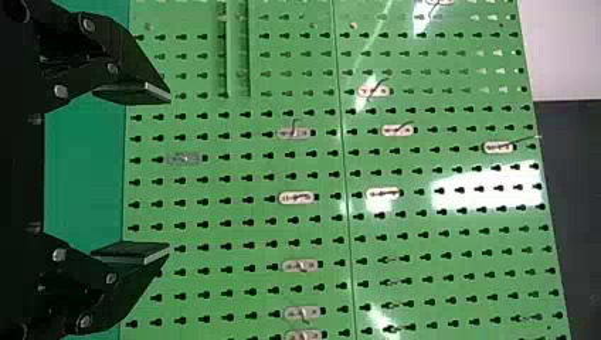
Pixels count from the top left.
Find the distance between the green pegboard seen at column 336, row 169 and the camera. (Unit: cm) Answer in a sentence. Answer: Its depth is about 78.9 cm.
